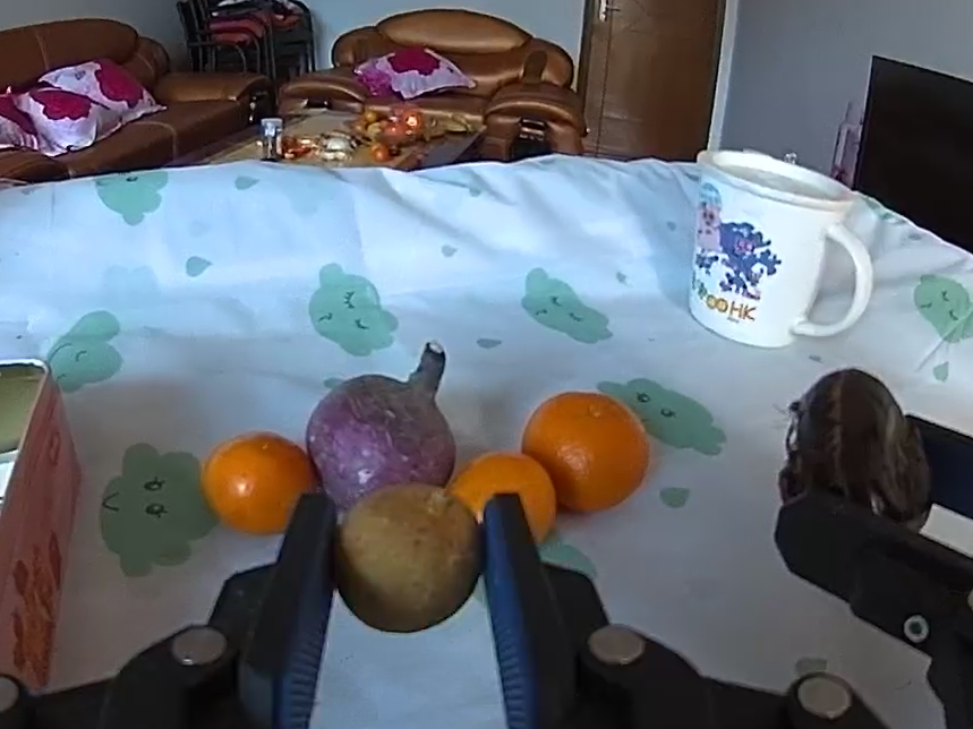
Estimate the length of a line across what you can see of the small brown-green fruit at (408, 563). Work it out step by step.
Physical size ≈ 2.5 cm
Opposite edges: (408, 483), (408, 632)
Size in pixels = 632 - 483 = 149 px
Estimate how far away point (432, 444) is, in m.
0.22
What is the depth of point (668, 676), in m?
0.07
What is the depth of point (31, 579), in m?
0.17
